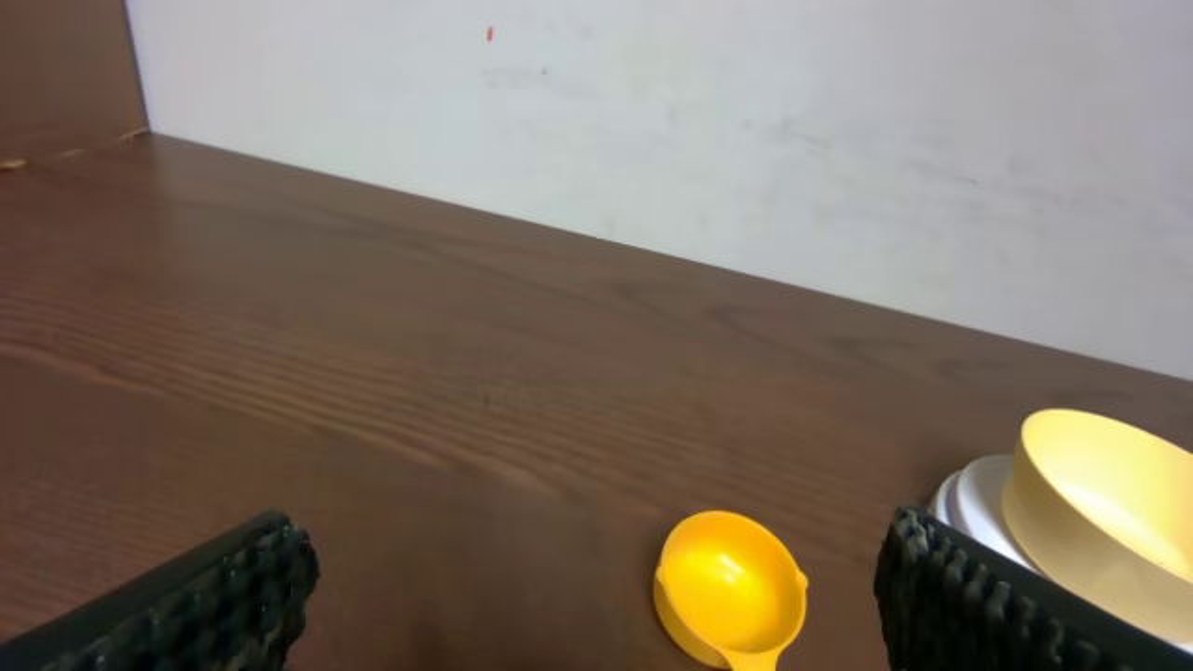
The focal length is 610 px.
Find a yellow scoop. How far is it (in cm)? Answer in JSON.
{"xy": [731, 584], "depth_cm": 27.9}
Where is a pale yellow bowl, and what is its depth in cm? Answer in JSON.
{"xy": [1100, 483], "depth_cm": 33.0}
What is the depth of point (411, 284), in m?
0.47
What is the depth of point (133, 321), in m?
0.37
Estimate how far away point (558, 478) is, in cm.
32.8
